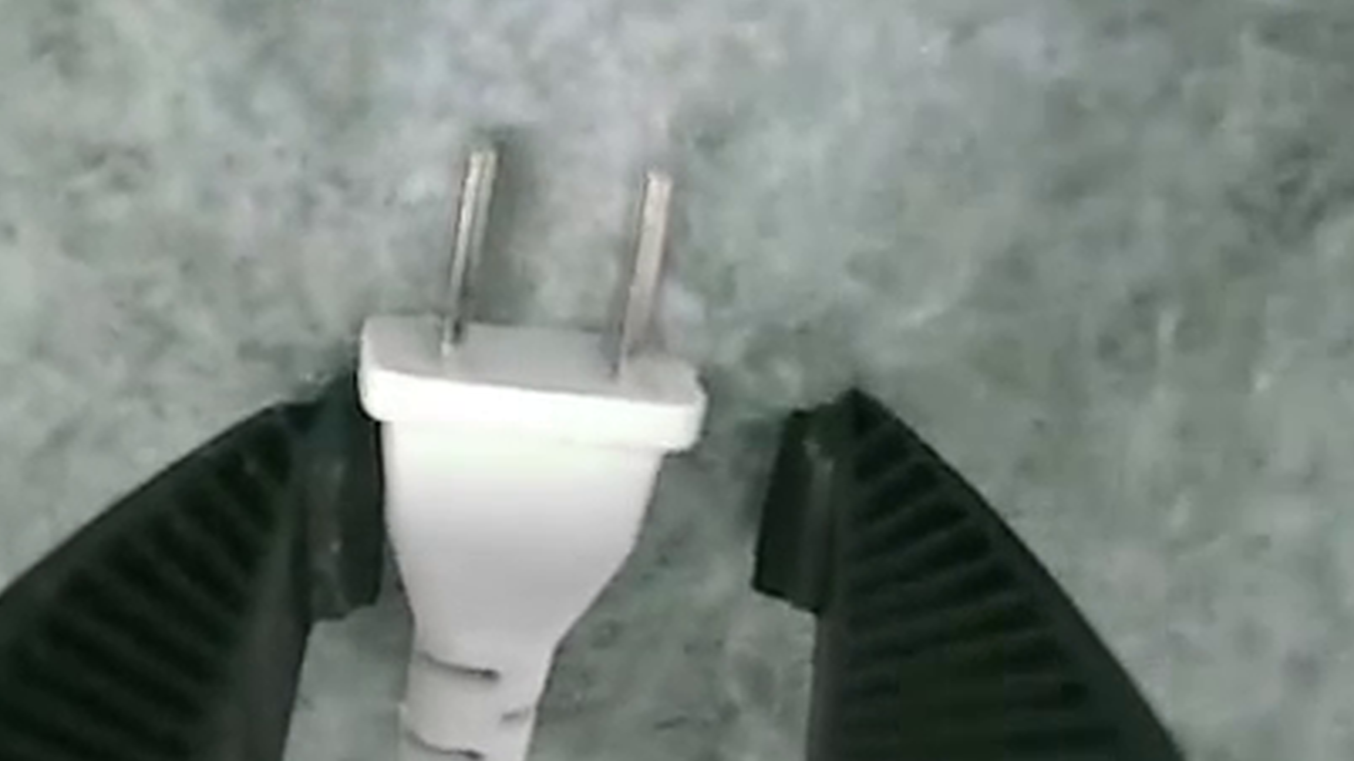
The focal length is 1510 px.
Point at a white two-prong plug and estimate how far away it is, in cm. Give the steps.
Pixel: (527, 439)
Opposite edges: (385, 495), (657, 467)
Size in the image = √((657 - 385)² + (495 - 467)²) = 273 px
Real size ≈ 2.0 cm
Depth = focal length · real size / size in the image = 1510 · 2.0 / 273 = 11.1 cm
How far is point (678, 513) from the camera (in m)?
0.127
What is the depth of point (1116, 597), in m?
0.134
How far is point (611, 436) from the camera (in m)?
0.112
